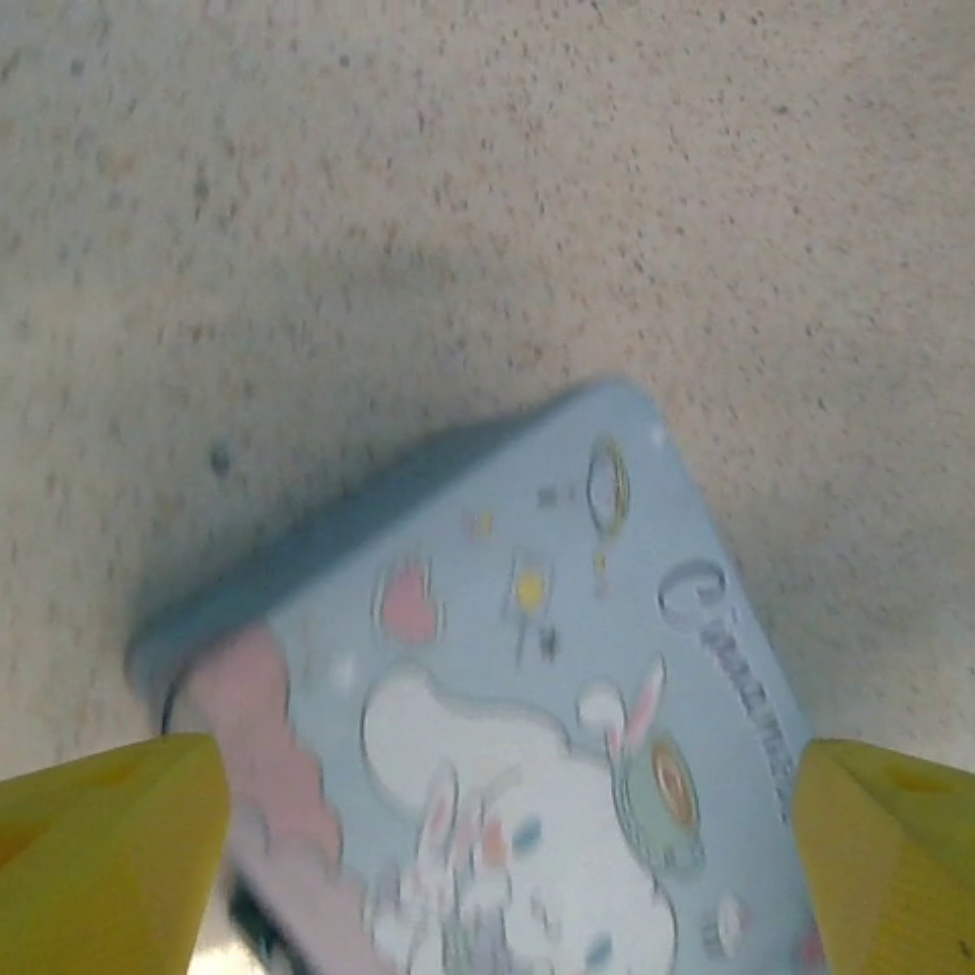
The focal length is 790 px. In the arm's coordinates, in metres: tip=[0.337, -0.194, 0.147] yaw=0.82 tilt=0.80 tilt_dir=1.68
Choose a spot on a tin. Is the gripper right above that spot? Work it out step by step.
Tin: pixel (539, 711)
Spot straight below the gripper: (324, 703)
Error right in the image ~ 0.047 m
Error up in the image ~ -0.007 m
Image right, in the arm's axes = (cos(yaw), sin(yaw)) = (cos(0.82), sin(0.82)) = (0.682, 0.731)
Image up, in the arm's axes = (-sin(yaw), cos(yaw)) = (-0.731, 0.682)
Move = error right * image right + error up * image up = 0.047 * (0.682, 0.731) + (-0.007) * (-0.731, 0.682) = (0.037, 0.030) m
Target = tip + move = (0.337, -0.194) + (0.037, 0.030) = (0.374, -0.164) m
Distance to move = sqrt(0.037**2 + 0.030**2) = 0.048 m
Lined up (within 0.02 m)? 0.048 >= 0.02, so no
